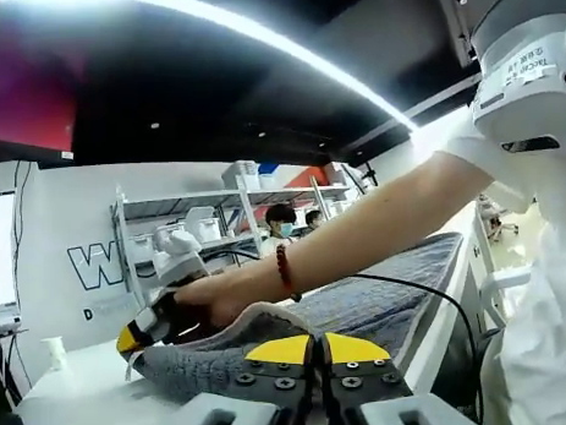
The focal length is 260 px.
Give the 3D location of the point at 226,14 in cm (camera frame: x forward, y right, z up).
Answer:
(145.5, -46.2, 144.0)

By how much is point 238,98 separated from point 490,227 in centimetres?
394.7

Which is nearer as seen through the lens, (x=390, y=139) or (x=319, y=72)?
(x=319, y=72)

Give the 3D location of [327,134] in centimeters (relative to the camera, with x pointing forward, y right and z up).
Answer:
(459.4, 78.9, 145.2)

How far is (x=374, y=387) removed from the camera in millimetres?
64

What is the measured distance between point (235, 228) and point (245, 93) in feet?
5.70

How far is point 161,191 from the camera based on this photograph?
3.05 metres

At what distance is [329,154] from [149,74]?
13.076ft

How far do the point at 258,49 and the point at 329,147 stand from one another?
9.846 ft

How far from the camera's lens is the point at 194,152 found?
11.325ft

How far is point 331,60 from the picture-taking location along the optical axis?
2.88 meters

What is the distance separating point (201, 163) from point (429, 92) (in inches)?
171.47

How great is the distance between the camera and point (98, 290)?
6.813 feet

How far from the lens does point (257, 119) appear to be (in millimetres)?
3491

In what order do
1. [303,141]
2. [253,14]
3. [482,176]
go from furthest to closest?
[303,141] > [253,14] > [482,176]

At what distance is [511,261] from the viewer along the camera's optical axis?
206.0 cm

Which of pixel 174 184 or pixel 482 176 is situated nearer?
pixel 482 176

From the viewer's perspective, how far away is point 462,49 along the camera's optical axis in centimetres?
284.2

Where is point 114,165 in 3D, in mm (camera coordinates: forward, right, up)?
(2674, -2104, 579)

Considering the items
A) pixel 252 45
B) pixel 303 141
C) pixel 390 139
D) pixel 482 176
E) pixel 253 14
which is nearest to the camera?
pixel 482 176

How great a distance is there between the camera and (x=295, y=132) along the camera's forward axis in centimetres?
417.7

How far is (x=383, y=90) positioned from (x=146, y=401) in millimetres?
4576

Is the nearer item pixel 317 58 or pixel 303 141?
pixel 317 58
